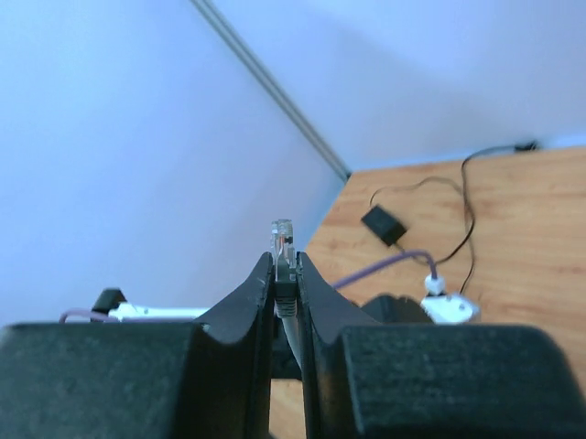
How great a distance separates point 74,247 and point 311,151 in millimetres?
686

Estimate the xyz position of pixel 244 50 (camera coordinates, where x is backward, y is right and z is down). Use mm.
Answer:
(-936, -119, -444)

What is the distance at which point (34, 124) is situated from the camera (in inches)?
27.02

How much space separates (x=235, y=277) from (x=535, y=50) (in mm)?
789

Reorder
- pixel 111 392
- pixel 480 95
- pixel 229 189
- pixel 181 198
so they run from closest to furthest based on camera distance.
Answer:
pixel 111 392, pixel 480 95, pixel 181 198, pixel 229 189

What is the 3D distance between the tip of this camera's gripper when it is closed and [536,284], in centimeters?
53.5

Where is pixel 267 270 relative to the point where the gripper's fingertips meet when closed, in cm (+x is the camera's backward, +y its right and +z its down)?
(2.5, -0.6, -0.2)

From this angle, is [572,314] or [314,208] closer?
[572,314]

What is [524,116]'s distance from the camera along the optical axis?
66.7 cm

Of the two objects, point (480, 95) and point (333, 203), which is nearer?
point (480, 95)

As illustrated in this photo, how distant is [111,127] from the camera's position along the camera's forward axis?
771 millimetres

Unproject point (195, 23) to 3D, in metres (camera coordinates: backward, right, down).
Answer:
(-0.876, -0.233, -0.485)

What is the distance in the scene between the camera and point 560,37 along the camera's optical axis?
1.750 feet

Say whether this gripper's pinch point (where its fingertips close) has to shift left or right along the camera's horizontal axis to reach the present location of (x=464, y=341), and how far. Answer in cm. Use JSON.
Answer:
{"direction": "right", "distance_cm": 1.8}

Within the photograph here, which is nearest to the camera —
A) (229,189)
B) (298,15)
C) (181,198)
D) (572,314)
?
(572,314)

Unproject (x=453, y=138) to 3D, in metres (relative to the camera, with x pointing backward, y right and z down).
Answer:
(-0.804, 0.376, -0.181)

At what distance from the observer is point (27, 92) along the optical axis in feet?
2.230

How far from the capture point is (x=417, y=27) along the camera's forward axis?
2.102ft

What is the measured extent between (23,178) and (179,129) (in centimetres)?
33.7

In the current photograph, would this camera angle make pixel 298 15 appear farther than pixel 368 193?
No

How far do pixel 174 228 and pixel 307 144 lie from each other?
47.4cm

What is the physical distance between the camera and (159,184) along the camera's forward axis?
2.740ft

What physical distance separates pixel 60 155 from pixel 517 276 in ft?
2.853

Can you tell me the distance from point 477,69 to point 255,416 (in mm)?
739

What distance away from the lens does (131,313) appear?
1.281 feet

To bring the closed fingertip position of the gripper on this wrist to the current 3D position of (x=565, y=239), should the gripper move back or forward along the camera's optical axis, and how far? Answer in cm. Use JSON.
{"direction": "forward", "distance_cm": 39.2}

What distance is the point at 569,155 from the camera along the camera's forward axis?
63.3 centimetres
